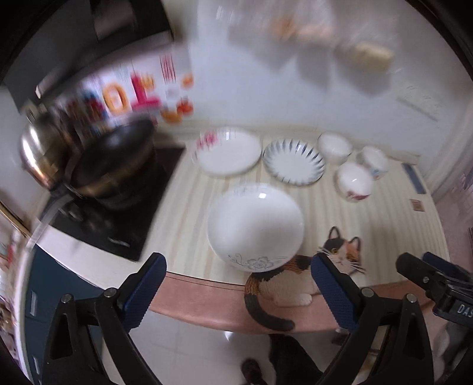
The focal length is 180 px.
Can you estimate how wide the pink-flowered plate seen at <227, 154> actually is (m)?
0.213
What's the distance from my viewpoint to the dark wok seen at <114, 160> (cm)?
47.5
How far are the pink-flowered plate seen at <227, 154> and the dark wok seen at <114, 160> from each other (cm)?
37.0
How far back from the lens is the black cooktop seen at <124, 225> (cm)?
42.2
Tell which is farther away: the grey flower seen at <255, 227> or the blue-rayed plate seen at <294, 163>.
blue-rayed plate
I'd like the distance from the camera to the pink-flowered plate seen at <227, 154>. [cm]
55.7
